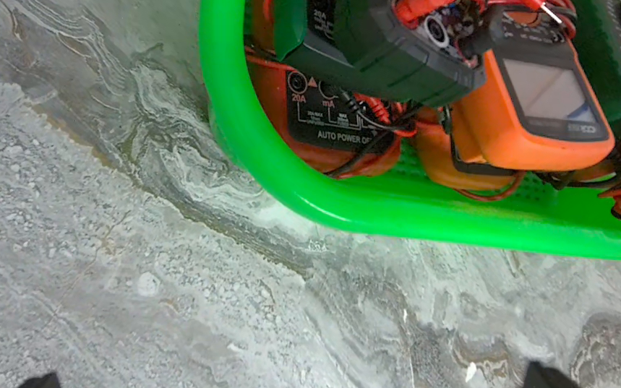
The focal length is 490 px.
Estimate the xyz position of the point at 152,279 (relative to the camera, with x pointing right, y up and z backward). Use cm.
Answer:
(-7.5, -3.6, -23.5)

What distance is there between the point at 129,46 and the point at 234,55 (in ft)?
0.346

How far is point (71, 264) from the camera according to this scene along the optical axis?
217 mm

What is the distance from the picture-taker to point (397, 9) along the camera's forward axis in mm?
170

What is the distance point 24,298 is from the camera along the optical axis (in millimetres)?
207

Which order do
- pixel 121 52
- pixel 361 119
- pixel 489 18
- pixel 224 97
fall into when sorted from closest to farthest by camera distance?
1. pixel 224 97
2. pixel 489 18
3. pixel 121 52
4. pixel 361 119

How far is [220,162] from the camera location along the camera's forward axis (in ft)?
0.850

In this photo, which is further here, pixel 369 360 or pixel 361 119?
pixel 369 360

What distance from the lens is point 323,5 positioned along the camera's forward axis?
20.8 cm

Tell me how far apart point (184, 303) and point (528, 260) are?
0.261m

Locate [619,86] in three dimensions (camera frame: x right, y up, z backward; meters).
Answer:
(0.176, 0.059, -0.278)

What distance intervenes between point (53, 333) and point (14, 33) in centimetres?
12.7

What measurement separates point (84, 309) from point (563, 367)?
333 mm

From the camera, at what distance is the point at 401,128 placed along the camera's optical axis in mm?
265

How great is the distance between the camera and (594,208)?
31.2cm

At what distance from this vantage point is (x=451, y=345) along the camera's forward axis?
0.328 m

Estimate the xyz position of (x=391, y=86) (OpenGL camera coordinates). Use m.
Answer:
(0.032, 0.041, -0.192)

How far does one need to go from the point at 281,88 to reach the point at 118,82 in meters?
0.082

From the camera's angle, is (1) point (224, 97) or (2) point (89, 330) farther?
(2) point (89, 330)

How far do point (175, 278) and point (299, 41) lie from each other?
0.122 metres

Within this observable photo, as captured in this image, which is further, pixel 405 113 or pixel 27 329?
pixel 405 113

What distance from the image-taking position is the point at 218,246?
0.834 ft

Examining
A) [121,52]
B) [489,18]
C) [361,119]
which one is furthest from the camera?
[361,119]
